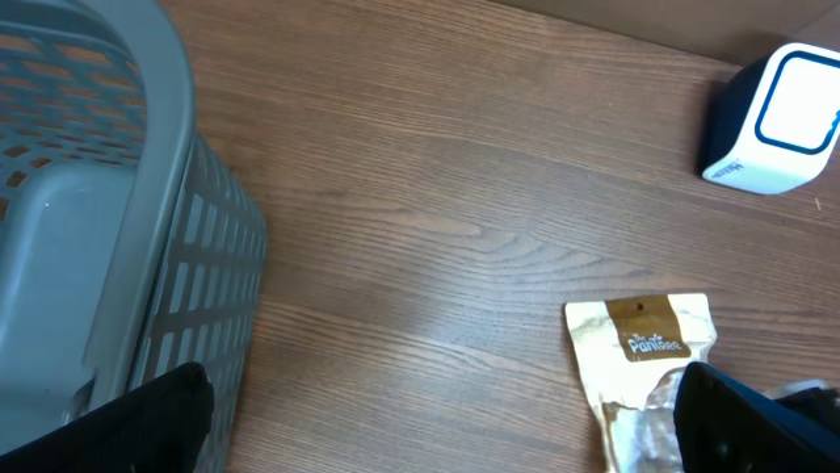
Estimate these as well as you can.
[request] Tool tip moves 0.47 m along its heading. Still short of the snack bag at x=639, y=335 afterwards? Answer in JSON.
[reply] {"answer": false}
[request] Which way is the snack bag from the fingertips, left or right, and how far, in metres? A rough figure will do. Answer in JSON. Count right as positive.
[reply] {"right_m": 0.22}
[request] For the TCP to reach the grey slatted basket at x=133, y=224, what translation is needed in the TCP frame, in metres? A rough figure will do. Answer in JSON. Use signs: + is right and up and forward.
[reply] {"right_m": -0.11, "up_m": 0.01, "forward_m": 0.07}
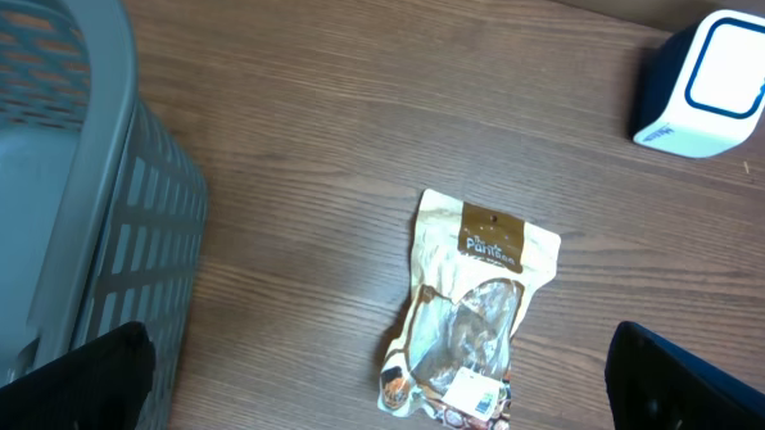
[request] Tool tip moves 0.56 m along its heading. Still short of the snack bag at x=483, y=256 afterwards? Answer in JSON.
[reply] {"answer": false}
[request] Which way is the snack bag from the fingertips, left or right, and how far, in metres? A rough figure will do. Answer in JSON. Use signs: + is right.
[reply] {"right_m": 0.12}
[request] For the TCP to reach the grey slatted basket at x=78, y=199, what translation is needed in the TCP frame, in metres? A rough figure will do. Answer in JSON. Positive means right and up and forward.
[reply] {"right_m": -0.10, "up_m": 0.00, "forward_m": 0.07}
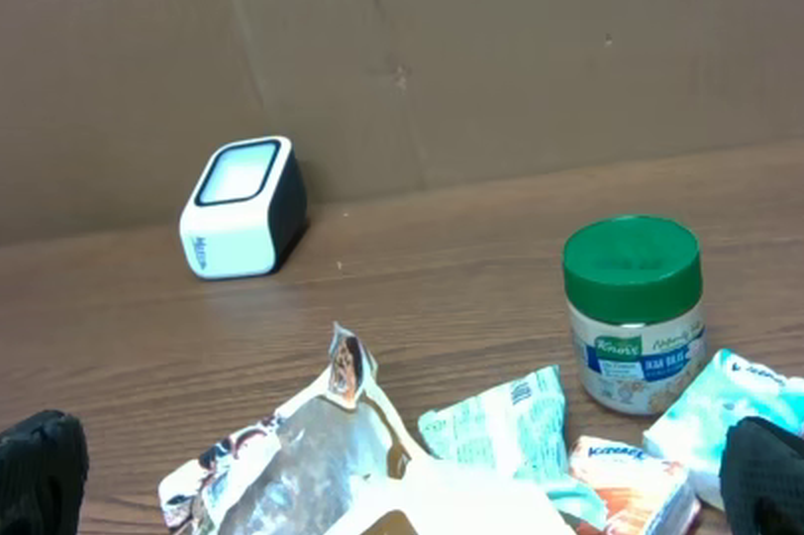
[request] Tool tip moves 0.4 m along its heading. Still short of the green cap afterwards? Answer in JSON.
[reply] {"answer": false}
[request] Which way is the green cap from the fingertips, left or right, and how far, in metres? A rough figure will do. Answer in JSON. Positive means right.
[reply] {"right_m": 0.10}
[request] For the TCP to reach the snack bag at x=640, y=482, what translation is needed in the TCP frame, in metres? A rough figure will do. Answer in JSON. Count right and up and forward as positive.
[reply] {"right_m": 0.09, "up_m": -0.14, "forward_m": 0.12}
